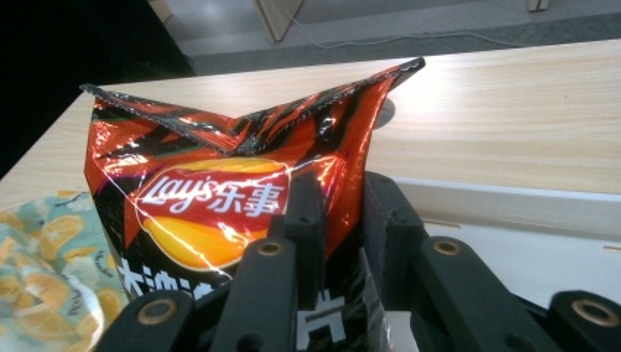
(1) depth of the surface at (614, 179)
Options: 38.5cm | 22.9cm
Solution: 22.9cm
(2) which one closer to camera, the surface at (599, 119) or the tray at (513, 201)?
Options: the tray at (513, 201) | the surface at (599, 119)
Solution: the tray at (513, 201)
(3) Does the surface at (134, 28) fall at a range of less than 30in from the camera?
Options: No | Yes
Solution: No
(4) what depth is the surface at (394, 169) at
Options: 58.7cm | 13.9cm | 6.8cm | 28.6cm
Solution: 28.6cm
